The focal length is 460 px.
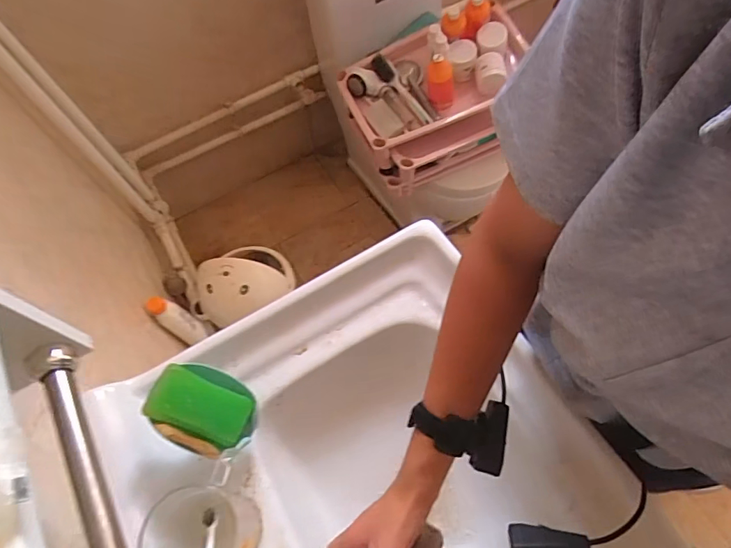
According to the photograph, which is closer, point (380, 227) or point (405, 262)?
point (405, 262)

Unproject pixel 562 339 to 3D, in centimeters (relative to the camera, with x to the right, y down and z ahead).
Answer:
(15.0, 5.0, 34.1)

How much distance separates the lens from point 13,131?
2.731 ft

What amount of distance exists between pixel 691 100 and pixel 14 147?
0.936 meters

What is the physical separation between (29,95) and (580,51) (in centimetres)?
100.1

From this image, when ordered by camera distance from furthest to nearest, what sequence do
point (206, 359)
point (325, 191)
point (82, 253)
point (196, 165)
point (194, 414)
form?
point (325, 191), point (196, 165), point (82, 253), point (206, 359), point (194, 414)

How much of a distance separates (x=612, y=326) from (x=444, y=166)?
2.934 ft

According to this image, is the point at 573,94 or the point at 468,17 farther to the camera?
the point at 468,17

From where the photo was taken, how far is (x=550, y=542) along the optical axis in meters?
0.402

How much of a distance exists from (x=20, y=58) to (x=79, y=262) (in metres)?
0.415

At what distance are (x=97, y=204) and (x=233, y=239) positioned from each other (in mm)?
624

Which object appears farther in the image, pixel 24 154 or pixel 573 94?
pixel 24 154

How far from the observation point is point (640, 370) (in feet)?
0.883

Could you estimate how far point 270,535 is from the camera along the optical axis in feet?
1.661

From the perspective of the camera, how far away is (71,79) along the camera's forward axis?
3.995ft

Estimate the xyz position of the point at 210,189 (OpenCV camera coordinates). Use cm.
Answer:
(-56.0, -31.0, 172.3)

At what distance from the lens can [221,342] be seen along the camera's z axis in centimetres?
57.0

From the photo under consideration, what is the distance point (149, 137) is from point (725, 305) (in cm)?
147.6

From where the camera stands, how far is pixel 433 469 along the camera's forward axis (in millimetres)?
421

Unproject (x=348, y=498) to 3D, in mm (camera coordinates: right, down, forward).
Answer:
(-22, 292, 597)

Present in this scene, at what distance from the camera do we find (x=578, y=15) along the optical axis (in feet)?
0.786

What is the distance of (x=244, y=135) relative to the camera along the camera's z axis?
1510mm

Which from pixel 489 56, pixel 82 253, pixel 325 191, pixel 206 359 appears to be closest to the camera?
pixel 206 359
